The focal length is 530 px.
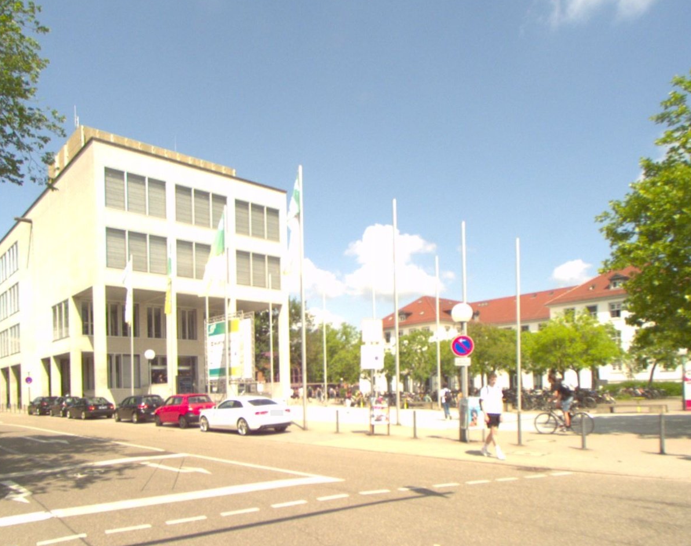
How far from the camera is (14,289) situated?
176 feet

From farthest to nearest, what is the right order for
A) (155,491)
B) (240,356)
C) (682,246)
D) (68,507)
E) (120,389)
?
1. (120,389)
2. (240,356)
3. (682,246)
4. (155,491)
5. (68,507)

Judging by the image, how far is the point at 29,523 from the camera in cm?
613

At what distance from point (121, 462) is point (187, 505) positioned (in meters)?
5.32

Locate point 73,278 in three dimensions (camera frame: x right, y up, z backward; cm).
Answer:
(-2072, -38, -3902)

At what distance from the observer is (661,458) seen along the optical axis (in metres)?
10.7

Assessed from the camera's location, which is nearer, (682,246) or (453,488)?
(453,488)

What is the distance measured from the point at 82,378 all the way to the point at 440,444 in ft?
110

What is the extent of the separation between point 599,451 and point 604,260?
7565 millimetres

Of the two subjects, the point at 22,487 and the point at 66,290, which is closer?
the point at 22,487

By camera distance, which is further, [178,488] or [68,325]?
[68,325]

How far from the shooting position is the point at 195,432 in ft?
67.2

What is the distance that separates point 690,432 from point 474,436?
5.66m

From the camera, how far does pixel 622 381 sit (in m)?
52.3

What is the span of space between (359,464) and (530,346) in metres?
31.2

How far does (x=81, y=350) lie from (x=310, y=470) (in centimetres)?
3428

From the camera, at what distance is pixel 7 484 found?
29.2 feet

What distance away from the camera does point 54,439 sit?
57.4 feet

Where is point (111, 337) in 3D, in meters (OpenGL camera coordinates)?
(-18.83, -5.01, -40.41)

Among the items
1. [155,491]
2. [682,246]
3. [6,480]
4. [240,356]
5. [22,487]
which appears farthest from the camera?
[240,356]

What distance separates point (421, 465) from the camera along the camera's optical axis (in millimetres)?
10565

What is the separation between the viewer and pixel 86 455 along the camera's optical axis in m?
12.7

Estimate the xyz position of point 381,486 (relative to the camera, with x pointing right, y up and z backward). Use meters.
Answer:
(0.58, -3.40, -8.04)
